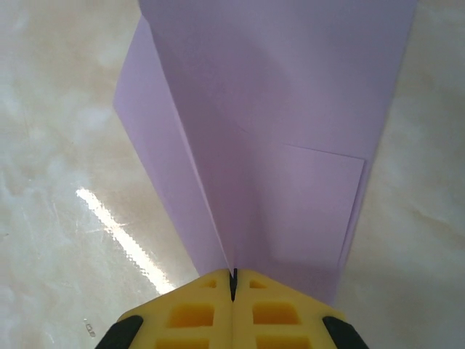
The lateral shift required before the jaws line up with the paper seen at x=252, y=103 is 0.7 cm to the right.
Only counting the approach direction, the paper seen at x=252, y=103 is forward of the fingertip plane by 3.8 cm.
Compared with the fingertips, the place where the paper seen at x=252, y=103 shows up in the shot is higher.
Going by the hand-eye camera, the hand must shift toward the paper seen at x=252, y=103 up.
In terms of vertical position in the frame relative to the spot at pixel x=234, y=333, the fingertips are further up.
